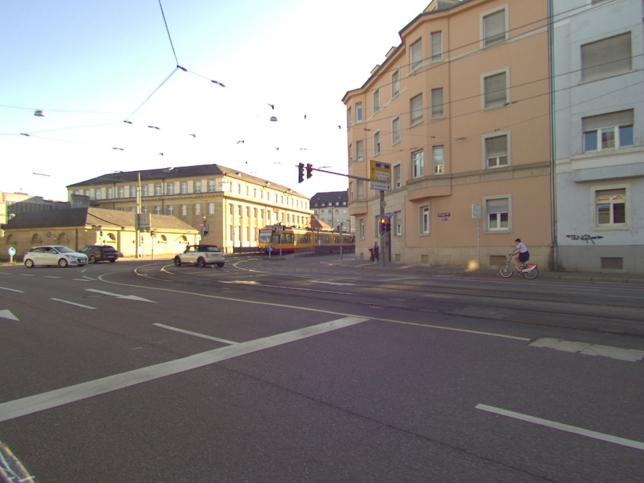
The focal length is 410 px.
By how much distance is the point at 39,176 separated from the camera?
1532 inches

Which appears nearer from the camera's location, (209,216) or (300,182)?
(300,182)

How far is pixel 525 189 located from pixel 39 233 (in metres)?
50.3

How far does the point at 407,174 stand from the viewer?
93.9ft

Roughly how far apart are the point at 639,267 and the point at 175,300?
19.7 meters

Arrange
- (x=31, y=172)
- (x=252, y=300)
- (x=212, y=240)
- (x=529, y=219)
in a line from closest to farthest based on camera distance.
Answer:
(x=252, y=300) → (x=529, y=219) → (x=31, y=172) → (x=212, y=240)

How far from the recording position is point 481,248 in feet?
76.1

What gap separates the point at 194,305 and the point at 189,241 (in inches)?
2148

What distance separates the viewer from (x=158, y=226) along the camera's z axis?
187ft

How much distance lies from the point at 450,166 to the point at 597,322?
18243 millimetres

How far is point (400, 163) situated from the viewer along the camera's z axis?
97.5 ft

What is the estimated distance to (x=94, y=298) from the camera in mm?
11803

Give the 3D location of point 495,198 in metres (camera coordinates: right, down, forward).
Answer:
(9.56, -2.32, 22.72)

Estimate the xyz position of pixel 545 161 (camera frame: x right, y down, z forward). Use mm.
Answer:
(11416, -3958, 21123)

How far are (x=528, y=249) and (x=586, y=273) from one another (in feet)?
11.6

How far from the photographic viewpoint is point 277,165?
898 inches

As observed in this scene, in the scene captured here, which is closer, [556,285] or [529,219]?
[556,285]

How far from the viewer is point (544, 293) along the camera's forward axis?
490 inches

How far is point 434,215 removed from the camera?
2512cm

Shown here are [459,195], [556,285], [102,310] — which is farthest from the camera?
[459,195]

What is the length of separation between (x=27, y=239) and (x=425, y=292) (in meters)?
51.6

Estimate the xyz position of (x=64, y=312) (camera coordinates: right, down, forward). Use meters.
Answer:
(-5.77, 1.54, 9.28)

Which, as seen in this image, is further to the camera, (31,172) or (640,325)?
(31,172)
